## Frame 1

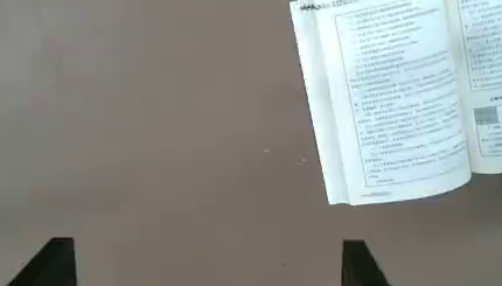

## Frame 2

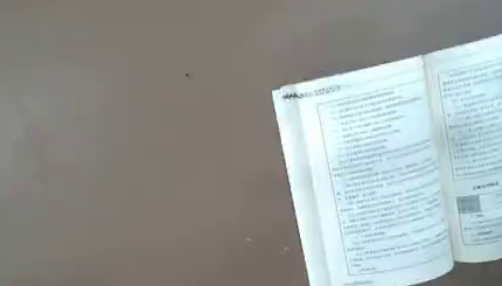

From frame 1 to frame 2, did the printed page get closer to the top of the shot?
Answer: no
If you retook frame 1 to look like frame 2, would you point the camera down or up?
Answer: up
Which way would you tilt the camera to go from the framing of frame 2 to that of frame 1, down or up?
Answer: down
